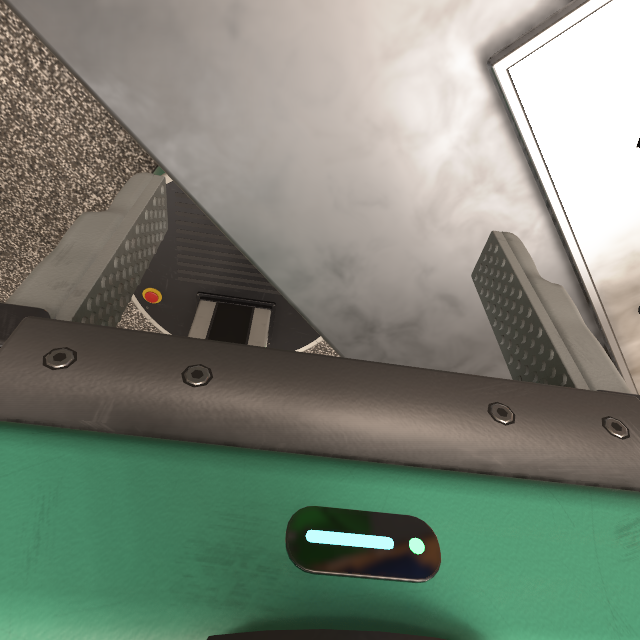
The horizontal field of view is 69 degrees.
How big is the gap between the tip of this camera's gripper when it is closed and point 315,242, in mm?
369

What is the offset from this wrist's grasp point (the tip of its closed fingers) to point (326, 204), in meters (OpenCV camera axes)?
(0.004, -0.092, 0.334)

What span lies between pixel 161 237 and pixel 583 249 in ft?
1.61

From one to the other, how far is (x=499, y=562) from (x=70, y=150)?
1396 mm

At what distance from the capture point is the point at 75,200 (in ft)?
4.21

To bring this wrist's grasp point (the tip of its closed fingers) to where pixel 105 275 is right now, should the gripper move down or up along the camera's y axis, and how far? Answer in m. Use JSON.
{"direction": "down", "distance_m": 0.021}

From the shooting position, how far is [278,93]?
42.5cm

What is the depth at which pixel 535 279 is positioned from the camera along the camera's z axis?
138 mm

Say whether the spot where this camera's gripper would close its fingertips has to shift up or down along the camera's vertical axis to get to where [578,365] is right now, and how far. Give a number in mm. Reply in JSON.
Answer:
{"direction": "down", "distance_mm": 43}

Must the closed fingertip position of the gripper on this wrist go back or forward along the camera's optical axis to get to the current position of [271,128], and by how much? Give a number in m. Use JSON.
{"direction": "forward", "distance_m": 0.283}

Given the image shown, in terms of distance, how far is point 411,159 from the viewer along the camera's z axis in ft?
1.52

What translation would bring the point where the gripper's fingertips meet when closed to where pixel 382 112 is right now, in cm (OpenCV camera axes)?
(5.6, -16.3, 27.2)

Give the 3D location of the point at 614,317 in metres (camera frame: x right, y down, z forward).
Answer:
(0.360, -0.003, 0.565)

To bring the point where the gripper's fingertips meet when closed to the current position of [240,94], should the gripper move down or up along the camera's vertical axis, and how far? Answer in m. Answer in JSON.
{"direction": "up", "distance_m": 0.176}

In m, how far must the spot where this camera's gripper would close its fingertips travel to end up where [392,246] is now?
0.38

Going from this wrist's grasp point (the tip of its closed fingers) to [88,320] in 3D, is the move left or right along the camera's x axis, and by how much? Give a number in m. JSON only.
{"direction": "left", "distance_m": 0.054}

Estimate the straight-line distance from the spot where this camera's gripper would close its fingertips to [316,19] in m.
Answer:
0.32

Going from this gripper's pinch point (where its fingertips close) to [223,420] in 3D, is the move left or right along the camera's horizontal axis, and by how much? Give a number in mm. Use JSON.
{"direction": "left", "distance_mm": 17}

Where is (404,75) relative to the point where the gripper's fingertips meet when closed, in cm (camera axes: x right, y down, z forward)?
(7.2, -18.7, 25.1)

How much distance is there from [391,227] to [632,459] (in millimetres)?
456
